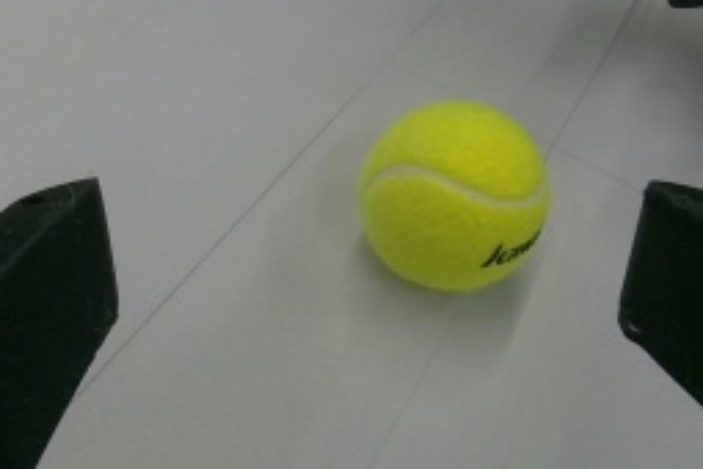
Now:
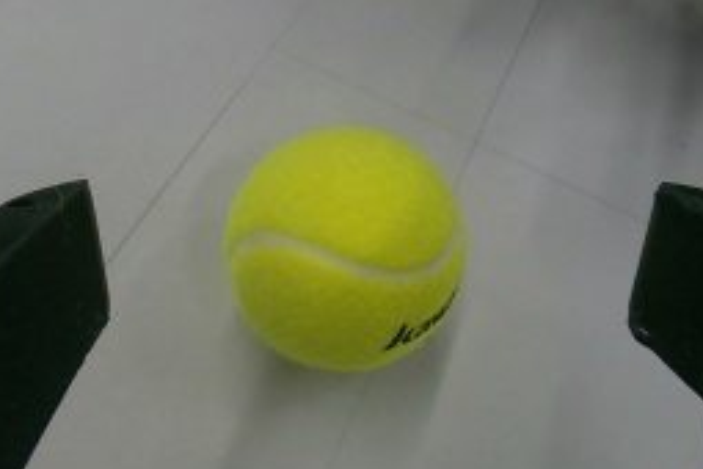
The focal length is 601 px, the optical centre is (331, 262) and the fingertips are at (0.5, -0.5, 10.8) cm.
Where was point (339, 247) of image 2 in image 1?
[458, 175]
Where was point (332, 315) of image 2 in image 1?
[447, 228]
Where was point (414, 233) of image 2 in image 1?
[515, 172]
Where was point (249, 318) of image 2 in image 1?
[376, 236]
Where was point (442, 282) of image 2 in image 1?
[531, 217]
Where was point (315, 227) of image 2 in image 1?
[442, 159]
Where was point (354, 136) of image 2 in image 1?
[471, 103]
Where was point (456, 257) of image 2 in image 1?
[542, 203]
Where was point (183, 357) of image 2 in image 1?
[312, 276]
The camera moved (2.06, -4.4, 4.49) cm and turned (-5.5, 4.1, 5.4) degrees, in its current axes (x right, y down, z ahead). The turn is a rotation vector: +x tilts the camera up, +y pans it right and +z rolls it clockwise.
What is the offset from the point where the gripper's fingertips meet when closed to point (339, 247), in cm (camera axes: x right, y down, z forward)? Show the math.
In image 1: (458, 175)
Lens distortion: small
Without the rotation = (458, 175) rotated by (5.5, -4.1, -5.4) degrees = (404, 107)
Disparity in y = 107 - 247 = -140 px
Pixels from centre = 107 - 262 = -155 px
Depth = (focal length * move down - pixels from centre * move ahead) / disparity = (601 * (-4.4) - (-155) * 4.49) / (-140) = (-2644.4 - (-695.95)) / (-140) = -1948.45 / (-140) = 13.9 cm
Right of the camera = (x - centre x) * depth / focal length = (339 - 331) * 13.9 / 601 = 0.2 cm
Down from the camera = (y - centre y) * depth / focal length = (247 - 262) * 13.9 / 601 = -0.3 cm
From the fingertips = (right, down, depth) - fingertips = (0.2, -0.3, 13.9) - (0.5, -0.5, 10.8) = (-0.3, 0.2, 3.1) cm
If I closed now, would that point be between the fingertips? no
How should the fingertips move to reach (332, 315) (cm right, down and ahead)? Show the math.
In image 1: (447, 228)
Lens distortion: small
Without the rotation = (447, 228) rotated by (5.5, -4.1, -5.4) degrees = (398, 162)
Disparity in y = 162 - 315 = -153 px
Pixels from centre = 162 - 262 = -100 px
Depth = (focal length * move down - pixels from centre * move ahead) / disparity = (601 * (-4.4) - (-100) * 4.49) / (-153) = (-2644.4 - (-449)) / (-153) = -2195.4 / (-153) = 14.3 cm
Right of the camera = (x - centre x) * depth / focal length = (332 - 331) * 14.3 / 601 = 0.0 cm
Down from the camera = (y - centre y) * depth / focal length = (315 - 262) * 14.3 / 601 = 1.3 cm
From the fingertips = (right, down, depth) - fingertips = (0.0, 1.3, 14.3) - (0.5, -0.5, 10.8) = (-0.5, 1.8, 3.5) cm
If I closed now, would that point be between the fingertips? no
